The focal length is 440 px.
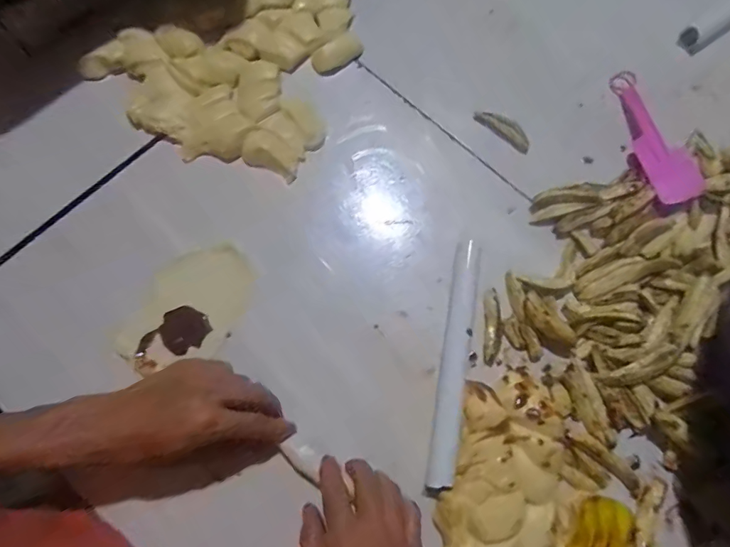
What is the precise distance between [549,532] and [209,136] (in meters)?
0.51

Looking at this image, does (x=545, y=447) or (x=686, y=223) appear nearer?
(x=545, y=447)

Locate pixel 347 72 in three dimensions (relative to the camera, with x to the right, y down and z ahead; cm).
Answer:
(-1.9, -23.9, 52.3)

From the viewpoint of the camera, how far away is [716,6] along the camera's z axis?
20.20 inches

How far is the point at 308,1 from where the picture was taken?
0.54 metres

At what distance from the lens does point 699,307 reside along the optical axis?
0.40 meters

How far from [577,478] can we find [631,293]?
189 mm

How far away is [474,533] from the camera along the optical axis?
37.2 cm

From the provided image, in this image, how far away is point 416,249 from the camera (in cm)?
46.0

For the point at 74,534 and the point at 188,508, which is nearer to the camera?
the point at 74,534

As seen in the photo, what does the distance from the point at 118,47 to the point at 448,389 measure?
19.92 inches

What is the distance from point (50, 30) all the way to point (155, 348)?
1.388ft

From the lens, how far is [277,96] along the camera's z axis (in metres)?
0.50

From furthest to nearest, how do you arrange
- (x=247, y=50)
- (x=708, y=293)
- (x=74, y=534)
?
(x=247, y=50), (x=708, y=293), (x=74, y=534)

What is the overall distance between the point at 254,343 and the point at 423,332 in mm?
169

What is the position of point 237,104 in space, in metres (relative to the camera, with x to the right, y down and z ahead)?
(-0.137, -0.186, 0.494)

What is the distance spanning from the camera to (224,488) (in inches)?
17.05

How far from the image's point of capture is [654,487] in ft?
1.26

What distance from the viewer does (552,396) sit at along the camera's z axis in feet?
1.31

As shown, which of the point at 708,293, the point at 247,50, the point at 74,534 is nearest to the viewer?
the point at 74,534

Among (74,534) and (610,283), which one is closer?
(74,534)

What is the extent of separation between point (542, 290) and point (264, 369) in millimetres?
290

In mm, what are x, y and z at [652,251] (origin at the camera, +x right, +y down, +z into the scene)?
(302, -23, 430)
